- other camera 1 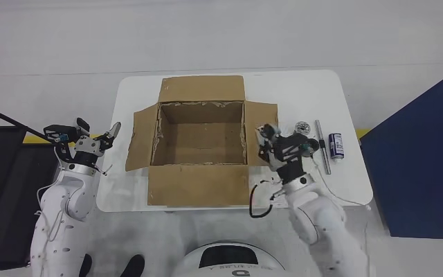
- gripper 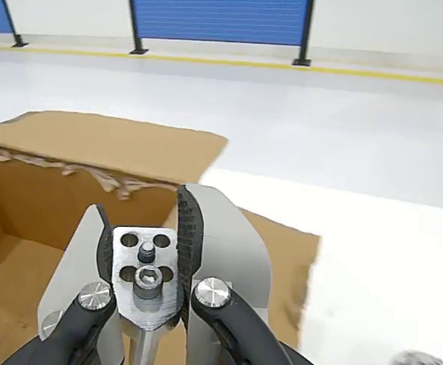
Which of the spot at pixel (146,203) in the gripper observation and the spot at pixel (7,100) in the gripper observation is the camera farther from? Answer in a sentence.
Between the spot at pixel (7,100) in the gripper observation and the spot at pixel (146,203) in the gripper observation, the one that lies farther from the camera is the spot at pixel (7,100) in the gripper observation.
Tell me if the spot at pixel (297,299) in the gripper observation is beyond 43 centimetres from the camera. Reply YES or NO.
NO.
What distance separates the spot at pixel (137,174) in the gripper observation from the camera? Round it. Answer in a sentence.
The estimated depth of the spot at pixel (137,174) in the gripper observation from the camera is 34 centimetres.
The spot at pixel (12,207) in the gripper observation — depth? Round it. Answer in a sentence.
By my estimate, the spot at pixel (12,207) in the gripper observation is 43 centimetres from the camera.
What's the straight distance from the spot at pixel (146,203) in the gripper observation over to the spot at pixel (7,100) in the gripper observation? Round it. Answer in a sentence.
A string stretched from the spot at pixel (146,203) in the gripper observation to the spot at pixel (7,100) in the gripper observation would measure 270 centimetres.
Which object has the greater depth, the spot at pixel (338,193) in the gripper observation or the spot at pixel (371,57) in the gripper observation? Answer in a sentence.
For the spot at pixel (338,193) in the gripper observation versus the spot at pixel (371,57) in the gripper observation, the deeper object is the spot at pixel (371,57) in the gripper observation.
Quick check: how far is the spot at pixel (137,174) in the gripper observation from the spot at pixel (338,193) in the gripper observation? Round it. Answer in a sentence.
Measured in 3D, the distance from the spot at pixel (137,174) in the gripper observation to the spot at pixel (338,193) in the gripper observation is 35 centimetres.
